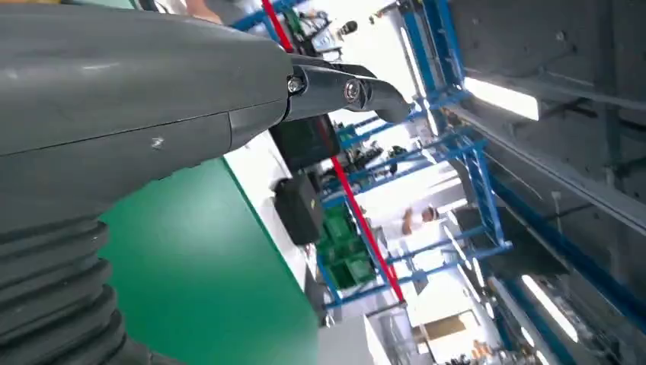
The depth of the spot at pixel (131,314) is 41.9 centimeters.
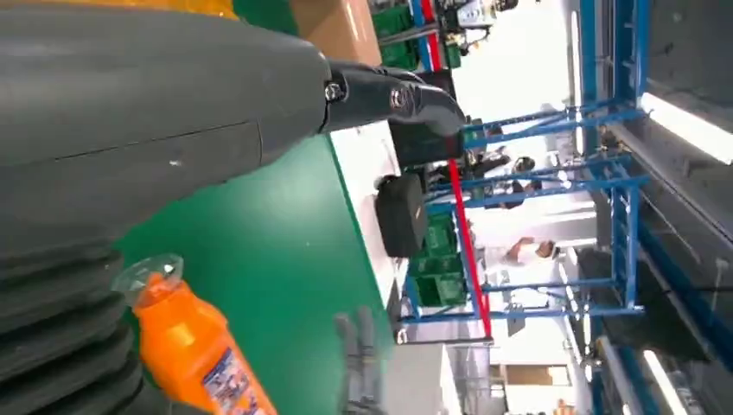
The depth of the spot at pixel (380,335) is 100.1 centimeters.
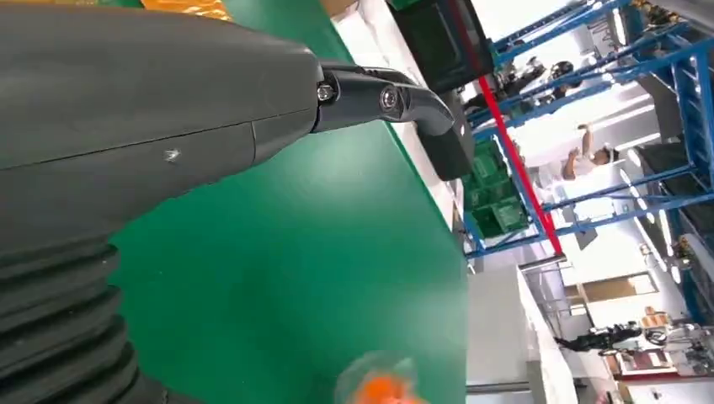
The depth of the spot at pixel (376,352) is 51.5 centimeters.
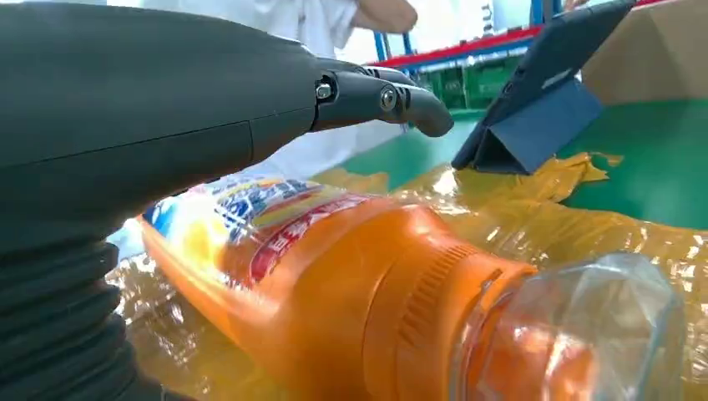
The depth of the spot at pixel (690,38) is 40.8 centimeters.
